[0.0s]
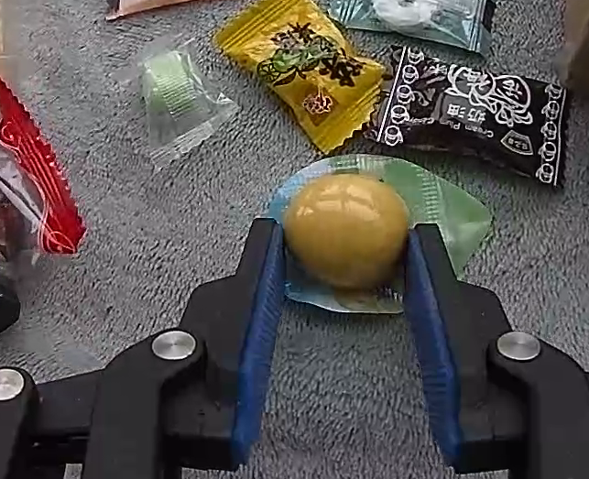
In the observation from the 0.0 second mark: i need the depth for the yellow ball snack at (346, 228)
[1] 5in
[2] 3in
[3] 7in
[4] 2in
[1]
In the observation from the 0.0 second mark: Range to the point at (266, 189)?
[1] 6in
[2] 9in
[1]
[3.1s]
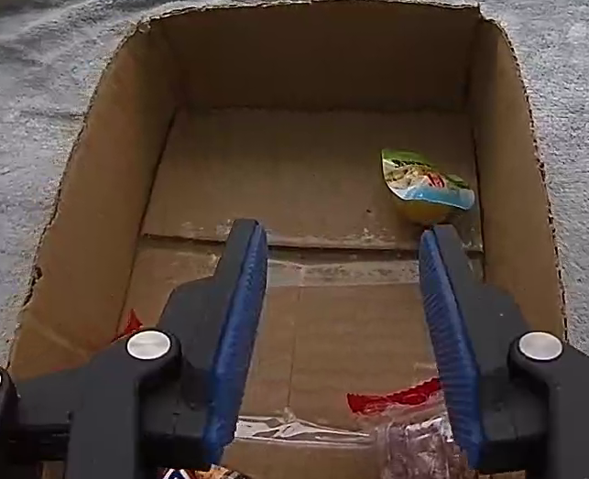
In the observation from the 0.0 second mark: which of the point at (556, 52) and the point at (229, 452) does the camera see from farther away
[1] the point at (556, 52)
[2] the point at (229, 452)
[1]
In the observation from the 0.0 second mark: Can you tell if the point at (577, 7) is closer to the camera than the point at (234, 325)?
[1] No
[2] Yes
[1]
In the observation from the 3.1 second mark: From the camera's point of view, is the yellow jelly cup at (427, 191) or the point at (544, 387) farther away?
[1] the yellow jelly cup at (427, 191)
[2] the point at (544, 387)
[1]
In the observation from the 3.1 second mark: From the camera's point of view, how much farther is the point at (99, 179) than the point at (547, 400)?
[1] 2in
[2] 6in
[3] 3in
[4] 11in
[2]
